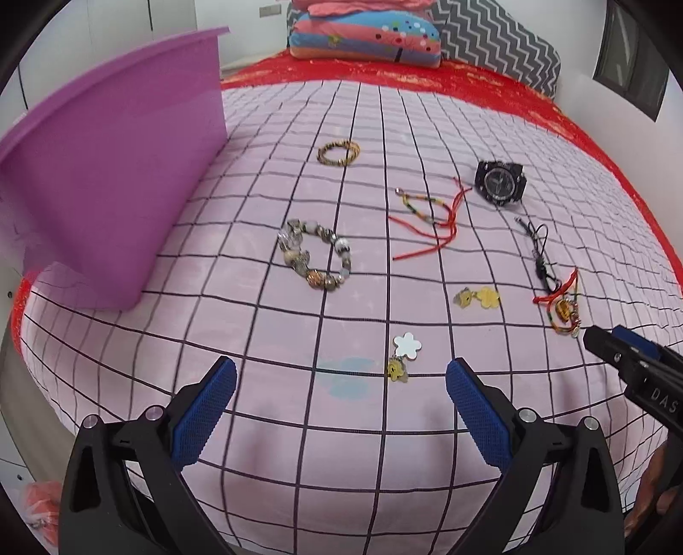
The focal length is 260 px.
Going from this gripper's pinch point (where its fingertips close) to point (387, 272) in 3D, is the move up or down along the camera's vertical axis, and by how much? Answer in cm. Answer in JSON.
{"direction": "up", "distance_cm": 4.5}

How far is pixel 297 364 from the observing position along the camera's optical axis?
0.535ft

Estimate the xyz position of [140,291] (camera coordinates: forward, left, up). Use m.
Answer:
(0.182, 0.179, -0.005)

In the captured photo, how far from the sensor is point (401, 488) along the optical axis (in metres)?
0.119

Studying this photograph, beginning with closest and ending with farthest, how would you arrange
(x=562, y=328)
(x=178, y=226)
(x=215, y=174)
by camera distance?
(x=562, y=328) → (x=178, y=226) → (x=215, y=174)

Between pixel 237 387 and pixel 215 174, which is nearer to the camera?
pixel 237 387

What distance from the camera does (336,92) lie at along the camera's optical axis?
0.451 meters

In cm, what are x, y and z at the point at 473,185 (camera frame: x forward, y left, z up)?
(28.3, -16.5, 12.6)

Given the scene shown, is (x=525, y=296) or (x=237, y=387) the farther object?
(x=525, y=296)

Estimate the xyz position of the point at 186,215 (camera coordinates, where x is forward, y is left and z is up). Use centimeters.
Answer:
(23.3, 16.3, 7.3)

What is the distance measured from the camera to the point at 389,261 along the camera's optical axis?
0.690 feet

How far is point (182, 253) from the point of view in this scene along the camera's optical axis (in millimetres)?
206

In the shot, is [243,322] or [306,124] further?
[306,124]

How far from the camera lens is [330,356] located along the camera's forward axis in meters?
0.168

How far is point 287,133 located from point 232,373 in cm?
34.0

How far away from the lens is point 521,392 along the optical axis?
147mm

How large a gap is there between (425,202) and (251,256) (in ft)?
0.591

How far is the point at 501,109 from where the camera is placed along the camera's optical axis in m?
0.548

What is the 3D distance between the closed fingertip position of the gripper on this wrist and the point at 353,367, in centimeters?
3.9

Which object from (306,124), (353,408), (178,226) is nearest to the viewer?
(353,408)

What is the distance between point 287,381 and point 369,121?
395 mm

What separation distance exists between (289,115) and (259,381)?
40.8 cm

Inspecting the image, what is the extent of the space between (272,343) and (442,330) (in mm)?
120

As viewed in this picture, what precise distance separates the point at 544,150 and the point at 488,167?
1.191 feet

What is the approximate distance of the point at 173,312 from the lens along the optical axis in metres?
0.175

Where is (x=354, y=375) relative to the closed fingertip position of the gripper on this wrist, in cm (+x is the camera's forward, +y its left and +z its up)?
(3.0, -0.8, -2.3)

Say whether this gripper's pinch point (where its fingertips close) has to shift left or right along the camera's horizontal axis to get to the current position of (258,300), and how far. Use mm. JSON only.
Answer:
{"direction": "left", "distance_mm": 62}
